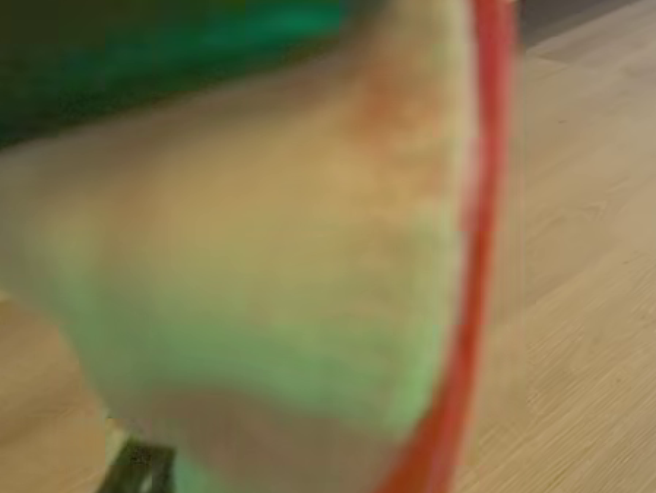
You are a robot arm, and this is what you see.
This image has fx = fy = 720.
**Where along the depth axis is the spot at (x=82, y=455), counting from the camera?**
77.5cm.

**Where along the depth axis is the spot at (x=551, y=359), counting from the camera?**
89.1cm.

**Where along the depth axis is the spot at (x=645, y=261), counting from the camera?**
106.5cm.

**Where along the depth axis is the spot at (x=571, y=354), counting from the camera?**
90.0cm.

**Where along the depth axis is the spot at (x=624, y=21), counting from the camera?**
200.8cm.

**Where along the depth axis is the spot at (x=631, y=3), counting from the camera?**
214.5cm.

